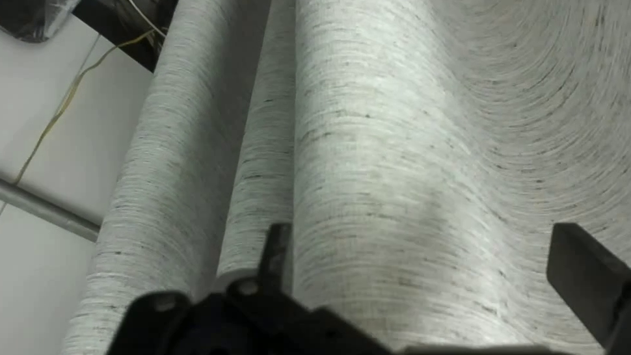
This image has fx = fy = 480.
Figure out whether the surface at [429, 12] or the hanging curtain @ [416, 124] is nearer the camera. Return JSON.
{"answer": "hanging curtain @ [416, 124]"}
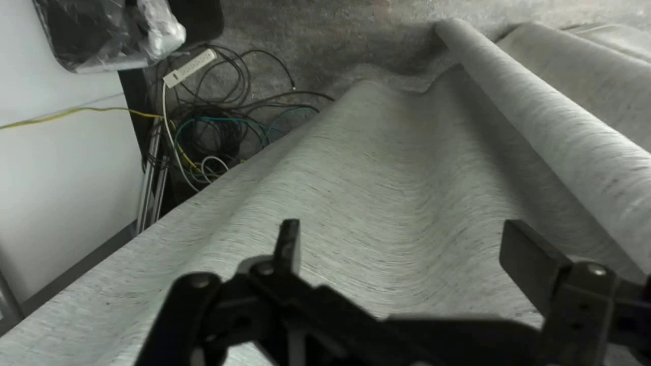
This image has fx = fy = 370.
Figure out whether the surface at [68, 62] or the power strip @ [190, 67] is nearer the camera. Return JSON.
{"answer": "surface at [68, 62]"}
